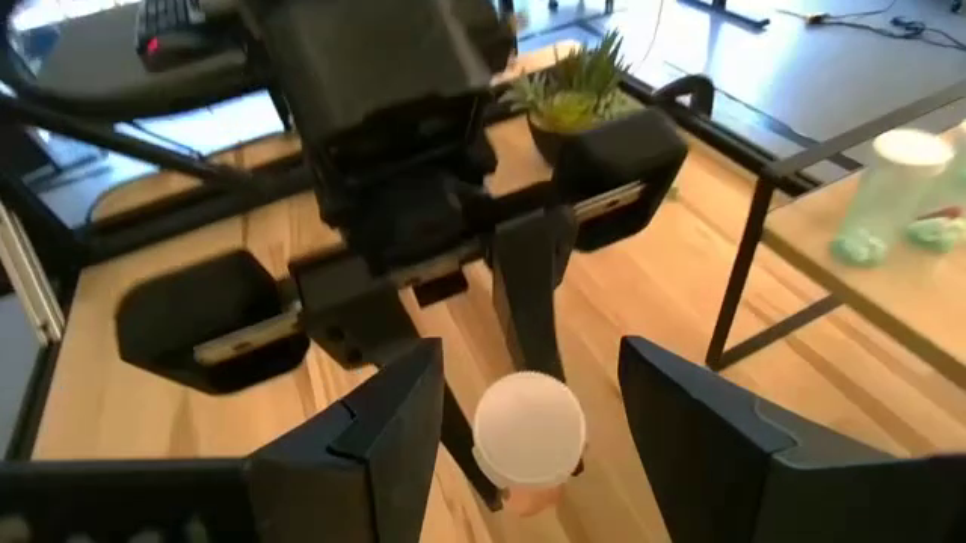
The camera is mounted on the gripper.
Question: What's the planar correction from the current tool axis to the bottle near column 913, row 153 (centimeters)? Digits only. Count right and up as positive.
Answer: (16.6, 3.1)

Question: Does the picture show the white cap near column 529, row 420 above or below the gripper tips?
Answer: below

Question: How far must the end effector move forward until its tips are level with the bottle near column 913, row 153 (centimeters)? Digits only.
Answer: 11.3

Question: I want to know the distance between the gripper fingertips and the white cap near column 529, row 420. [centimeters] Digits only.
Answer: 1.9

